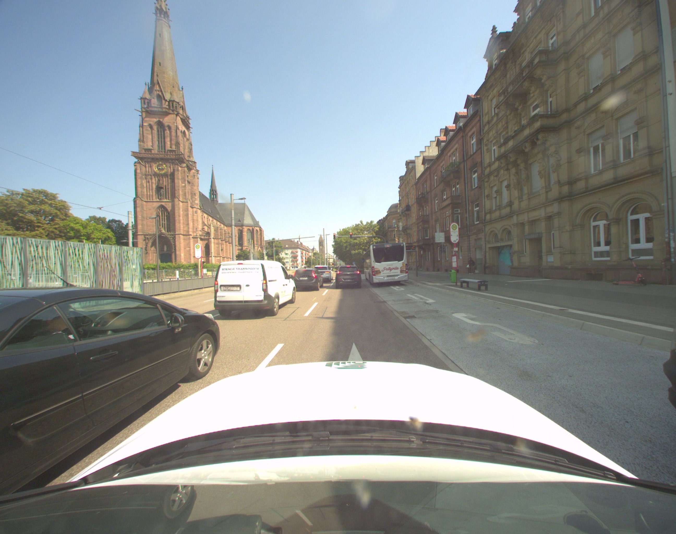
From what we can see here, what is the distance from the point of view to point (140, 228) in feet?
215

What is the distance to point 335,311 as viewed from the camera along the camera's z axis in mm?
8689

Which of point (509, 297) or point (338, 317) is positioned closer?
point (338, 317)

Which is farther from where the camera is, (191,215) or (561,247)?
(191,215)

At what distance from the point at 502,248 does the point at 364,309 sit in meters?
19.7

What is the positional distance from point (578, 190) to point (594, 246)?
3170 mm

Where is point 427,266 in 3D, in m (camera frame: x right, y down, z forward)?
(13.63, 0.19, 40.79)

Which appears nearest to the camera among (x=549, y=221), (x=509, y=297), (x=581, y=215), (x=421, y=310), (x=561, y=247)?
(x=421, y=310)

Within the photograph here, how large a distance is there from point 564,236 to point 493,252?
843cm

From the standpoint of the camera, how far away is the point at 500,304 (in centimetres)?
780

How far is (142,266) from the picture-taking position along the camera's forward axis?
44.6ft

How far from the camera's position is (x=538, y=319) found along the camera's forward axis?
6.01 meters

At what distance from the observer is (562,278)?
15128mm

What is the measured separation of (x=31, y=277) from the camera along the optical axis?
8.73 m

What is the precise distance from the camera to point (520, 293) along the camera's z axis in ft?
33.0

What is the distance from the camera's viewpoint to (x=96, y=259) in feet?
36.5

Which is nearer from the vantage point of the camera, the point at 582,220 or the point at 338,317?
the point at 338,317

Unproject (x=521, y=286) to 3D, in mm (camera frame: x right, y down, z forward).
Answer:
(9080, 1055, 12834)

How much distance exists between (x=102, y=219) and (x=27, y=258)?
291 feet

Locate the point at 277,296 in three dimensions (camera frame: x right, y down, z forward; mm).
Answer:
(-2158, 1008, 8368)

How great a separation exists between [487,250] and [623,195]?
39.4ft

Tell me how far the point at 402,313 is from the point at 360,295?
545 centimetres

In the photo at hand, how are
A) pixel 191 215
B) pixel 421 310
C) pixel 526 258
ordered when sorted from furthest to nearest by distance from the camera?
pixel 191 215 → pixel 526 258 → pixel 421 310
